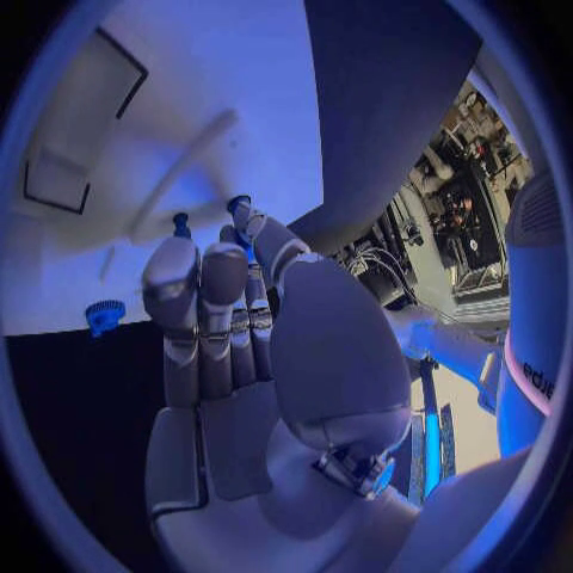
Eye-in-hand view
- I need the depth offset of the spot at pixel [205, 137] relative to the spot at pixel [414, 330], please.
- Roughly -287 mm.
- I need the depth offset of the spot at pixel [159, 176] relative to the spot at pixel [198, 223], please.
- Roughly -55 mm.
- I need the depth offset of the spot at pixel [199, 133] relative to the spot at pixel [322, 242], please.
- Roughly -344 mm.
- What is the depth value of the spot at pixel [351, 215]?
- The spot at pixel [351, 215] sits about 326 mm away.
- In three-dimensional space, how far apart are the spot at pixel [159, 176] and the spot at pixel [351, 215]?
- Just about 347 mm.
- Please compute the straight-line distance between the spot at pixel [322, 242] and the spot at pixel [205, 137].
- About 371 mm apart.
